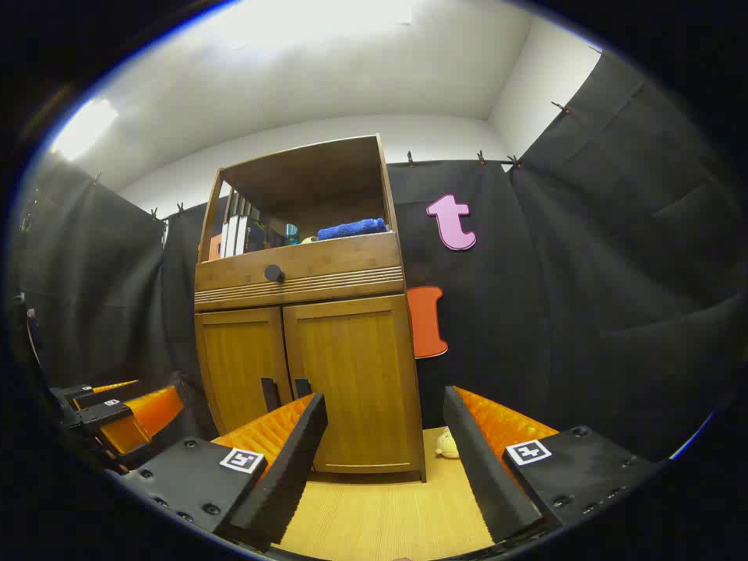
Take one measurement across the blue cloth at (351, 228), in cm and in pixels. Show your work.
True size ≈ 17.6 cm
Edge pixels: (318, 233), (384, 224)
Size in pixels = √((384 - 318)² + (233 - 224)²) = 67 px
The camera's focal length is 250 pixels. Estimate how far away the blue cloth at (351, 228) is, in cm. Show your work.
Depth = focal length · true size / size in pixels = 250 · 17.6 / 67 = 65.7 cm
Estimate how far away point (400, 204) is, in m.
1.075
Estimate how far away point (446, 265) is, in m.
1.001
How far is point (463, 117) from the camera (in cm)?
205.7
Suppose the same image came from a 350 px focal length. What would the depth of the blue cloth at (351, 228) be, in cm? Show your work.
Depth = focal length · true size / size in pixels = 350 · 17.6 / 67 = 91.9 cm
